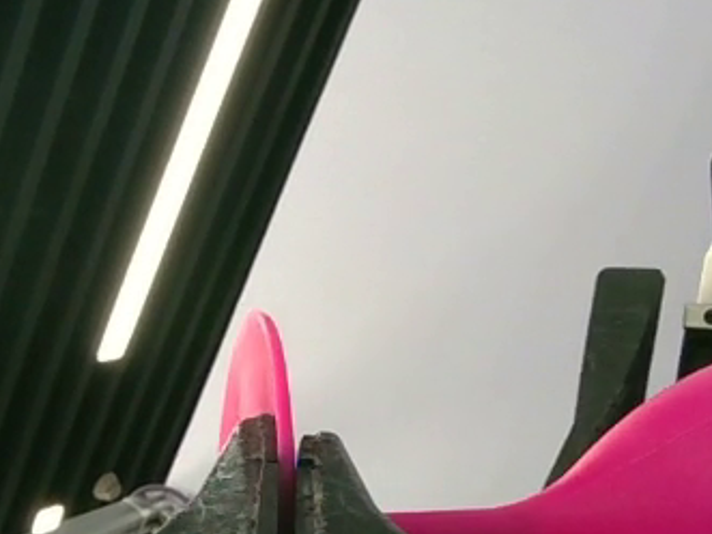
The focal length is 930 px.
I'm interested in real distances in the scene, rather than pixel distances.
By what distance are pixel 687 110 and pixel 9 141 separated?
162.5 cm

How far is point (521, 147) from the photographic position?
2.567 ft

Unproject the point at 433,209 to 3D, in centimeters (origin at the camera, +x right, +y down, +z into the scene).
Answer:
(6.6, -4.8, 81.8)

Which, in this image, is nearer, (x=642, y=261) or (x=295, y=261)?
(x=642, y=261)

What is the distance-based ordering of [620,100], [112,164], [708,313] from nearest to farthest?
[708,313], [620,100], [112,164]

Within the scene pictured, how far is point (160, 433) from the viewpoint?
2.93 meters

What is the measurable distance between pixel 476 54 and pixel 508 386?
0.28 meters

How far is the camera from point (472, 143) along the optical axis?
0.80m

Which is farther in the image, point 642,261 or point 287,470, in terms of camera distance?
point 642,261

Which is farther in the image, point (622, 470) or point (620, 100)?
point (620, 100)

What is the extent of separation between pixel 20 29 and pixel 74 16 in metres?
0.15

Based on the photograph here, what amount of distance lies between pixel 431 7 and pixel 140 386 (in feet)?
6.99

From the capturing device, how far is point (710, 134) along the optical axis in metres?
0.72

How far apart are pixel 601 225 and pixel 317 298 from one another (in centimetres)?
26.8

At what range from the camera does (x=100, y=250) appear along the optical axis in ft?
7.71

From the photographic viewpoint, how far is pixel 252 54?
8.238 feet

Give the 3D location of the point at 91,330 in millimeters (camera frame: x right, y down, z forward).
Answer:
(-708, 171, 2451)

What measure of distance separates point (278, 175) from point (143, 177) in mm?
570

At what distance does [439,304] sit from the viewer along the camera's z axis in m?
0.82

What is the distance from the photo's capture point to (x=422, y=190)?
2.700ft

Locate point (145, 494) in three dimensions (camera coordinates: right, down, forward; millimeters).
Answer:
(-218, 234, 936)

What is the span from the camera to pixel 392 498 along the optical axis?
0.85 meters

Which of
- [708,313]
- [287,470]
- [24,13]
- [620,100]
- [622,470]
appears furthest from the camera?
[24,13]
